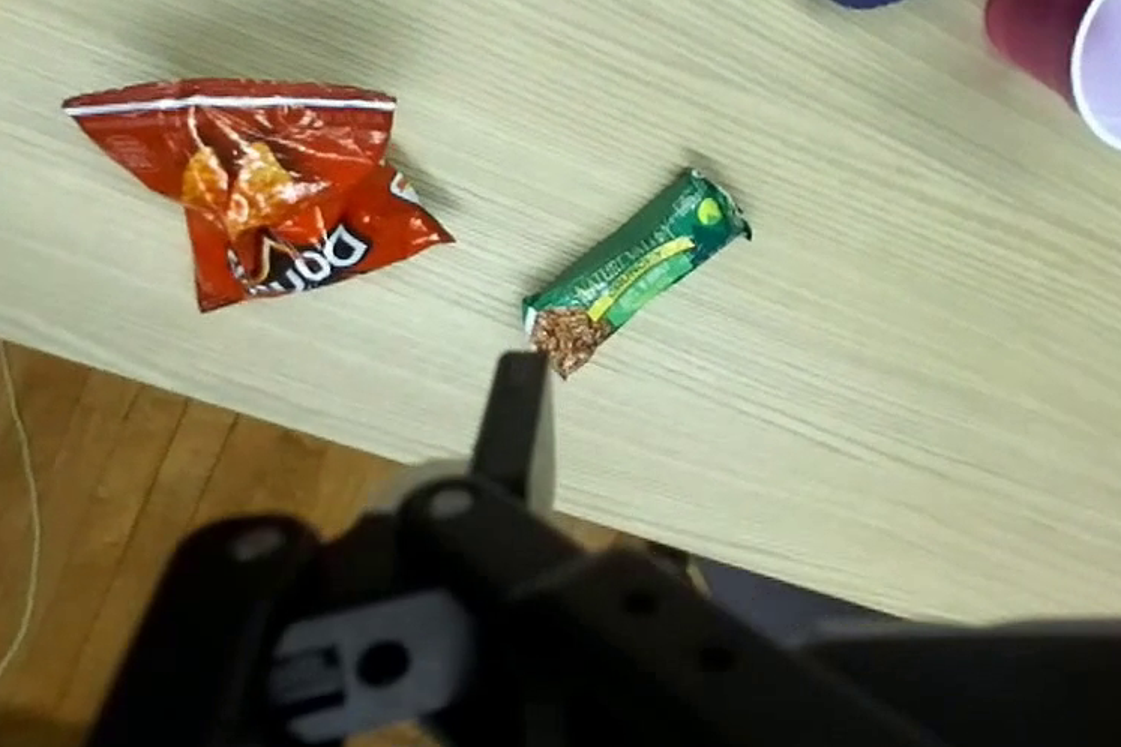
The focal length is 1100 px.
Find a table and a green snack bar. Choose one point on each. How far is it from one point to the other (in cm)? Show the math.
Table: pixel (601, 36), depth ≈ 54.6 cm
Green snack bar: pixel (643, 263), depth ≈ 56.2 cm
Difference in the image plane ≈ 11.5 cm
Depth difference = 56.2 − 54.6 = 1.6 cm
Straight-line distance = √(difference in the image plane² + depth difference²) = √(11.5² + 1.6²) = 11.6 cm
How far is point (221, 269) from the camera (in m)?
0.527
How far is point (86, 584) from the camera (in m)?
1.413
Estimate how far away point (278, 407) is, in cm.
58.6
